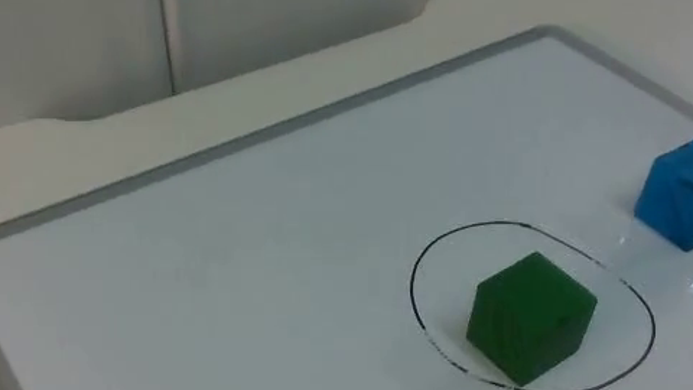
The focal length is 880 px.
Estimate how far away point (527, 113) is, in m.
0.741
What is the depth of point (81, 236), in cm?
63.2
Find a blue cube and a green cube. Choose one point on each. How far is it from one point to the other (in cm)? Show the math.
Blue cube: at (692, 195), depth ≈ 59.4 cm
Green cube: at (532, 318), depth ≈ 50.2 cm
Difference in the image plane ≈ 15.2 cm
Depth difference = 59.4 - 50.2 = 9.2 cm
Total distance = sqrt(difference in the image plane^2 + depth difference^2) = sqrt(15.2^2 + 9.2^2) = 17.8 cm
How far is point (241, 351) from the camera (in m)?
0.552
